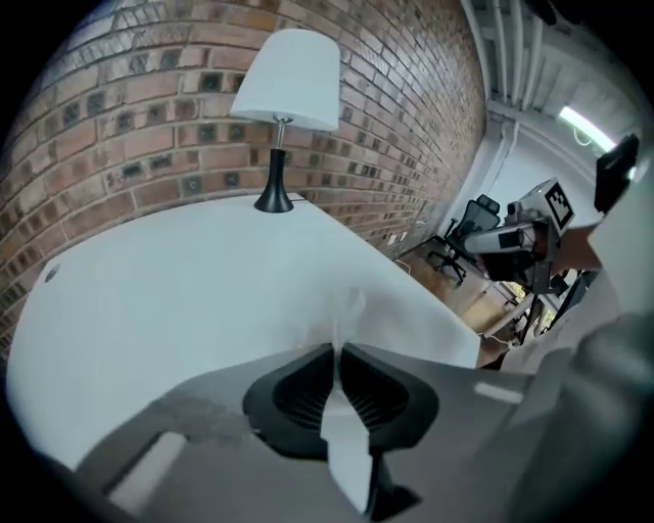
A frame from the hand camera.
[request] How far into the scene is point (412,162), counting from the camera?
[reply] 76.5 centimetres
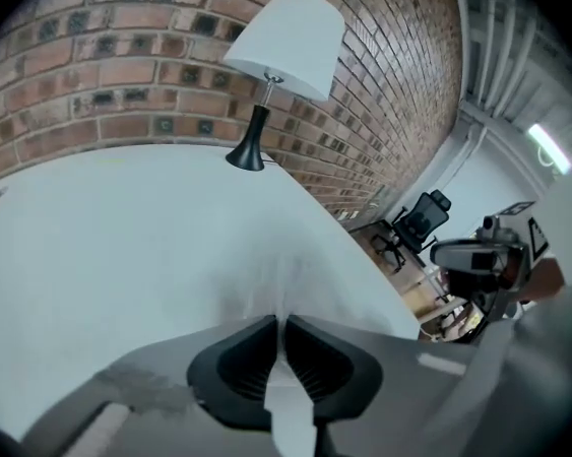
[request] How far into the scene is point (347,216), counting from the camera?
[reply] 138.6 centimetres
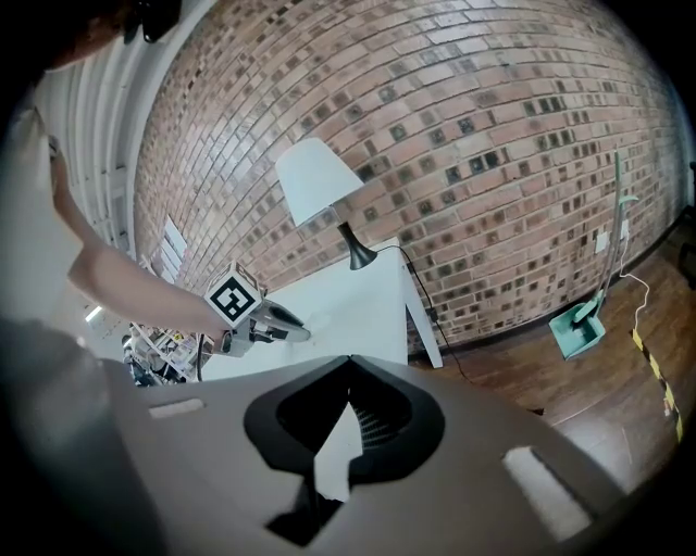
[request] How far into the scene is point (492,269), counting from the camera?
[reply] 50.0 centimetres
